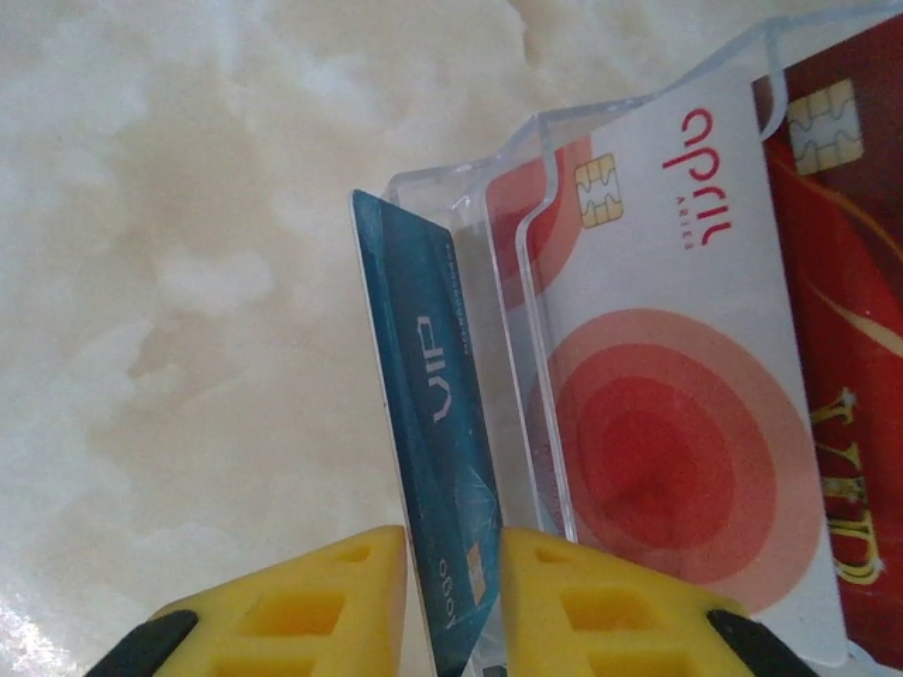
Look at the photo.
In the direction the gripper is pointing, how far off is the white-and-red card at pixel 663,395? Report lengths in meters. Leave out the unit.
=> 0.010
In the direction the gripper is pointing, how far off is the red card at pixel 834,281? Report lengths in meters. Leave out the unit.
=> 0.006
In the direction the gripper is pointing, how far off is the teal-blue credit card at pixel 438,408? Report lengths in meters. Leave out the unit.
=> 0.025
How far laterally do the gripper fingers have to travel to be aligned with the red card at pixel 834,281? Report lengths in meters. Leave out the unit. Count left as positive.
=> -0.054
